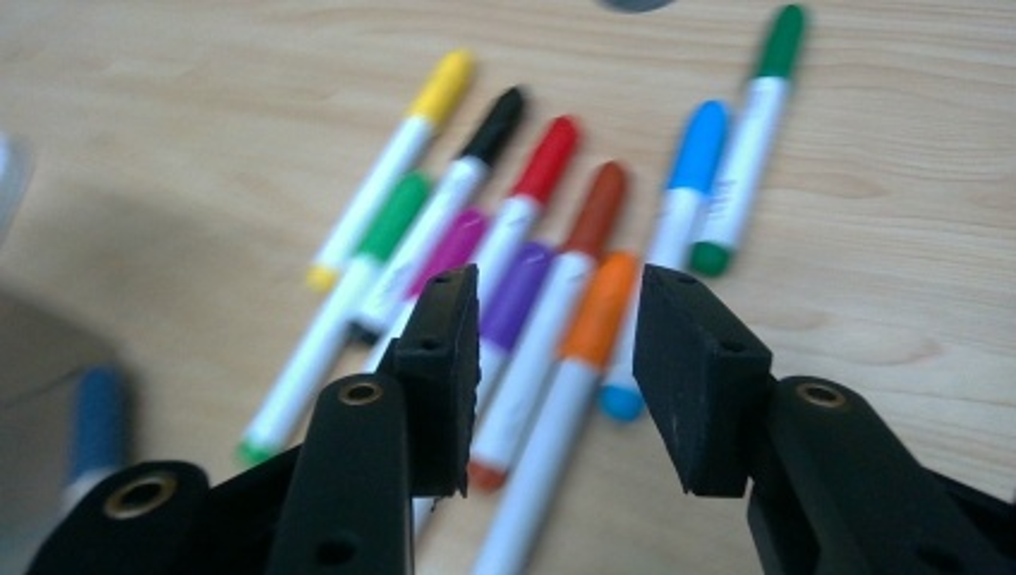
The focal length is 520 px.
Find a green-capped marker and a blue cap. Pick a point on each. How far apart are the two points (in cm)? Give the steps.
Green-capped marker: pixel (741, 164), depth ≈ 19.8 cm
Blue cap: pixel (696, 161), depth ≈ 20.0 cm
Offset across the image ≈ 1.7 cm
Depth offset = 20.0 - 19.8 = 0.2 cm
Straight-line distance = √(offset across the image² + depth offset²) = √(1.7² + 0.2²) = 1.7 cm
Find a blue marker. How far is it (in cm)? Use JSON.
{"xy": [686, 192], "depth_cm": 19.6}
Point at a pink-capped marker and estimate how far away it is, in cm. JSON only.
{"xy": [461, 240], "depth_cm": 20.8}
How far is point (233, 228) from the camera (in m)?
0.254
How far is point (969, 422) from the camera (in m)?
0.161
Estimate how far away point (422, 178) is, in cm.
22.8
